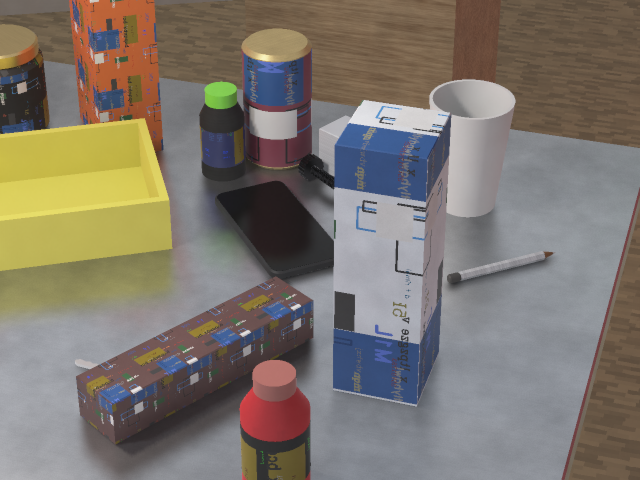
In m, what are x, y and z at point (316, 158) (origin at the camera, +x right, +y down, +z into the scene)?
(-0.003, -0.077, 1.464)

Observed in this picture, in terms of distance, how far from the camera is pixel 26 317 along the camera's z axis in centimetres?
128.8

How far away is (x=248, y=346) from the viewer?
1211mm

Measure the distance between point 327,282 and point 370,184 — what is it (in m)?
0.250

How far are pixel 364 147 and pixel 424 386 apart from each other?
8.82 inches

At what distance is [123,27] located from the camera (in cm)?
143.8

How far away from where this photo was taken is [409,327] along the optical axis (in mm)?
1151

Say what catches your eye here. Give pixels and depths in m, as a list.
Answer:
- can [277, 98]: 1.444 m
- bottle [222, 133]: 1.444 m

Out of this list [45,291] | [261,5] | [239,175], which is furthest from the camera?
[261,5]

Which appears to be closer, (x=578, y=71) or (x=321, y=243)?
(x=321, y=243)

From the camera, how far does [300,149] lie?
1.484m

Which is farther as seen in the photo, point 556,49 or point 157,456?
point 556,49

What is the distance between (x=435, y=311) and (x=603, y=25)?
9.484 ft

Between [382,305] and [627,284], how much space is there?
1910 millimetres

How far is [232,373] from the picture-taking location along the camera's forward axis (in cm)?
121.1

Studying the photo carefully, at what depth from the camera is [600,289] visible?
1322 millimetres

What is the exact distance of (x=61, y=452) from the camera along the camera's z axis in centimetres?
114.5

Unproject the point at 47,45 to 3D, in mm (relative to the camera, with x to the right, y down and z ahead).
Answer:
(-679, -485, 3854)
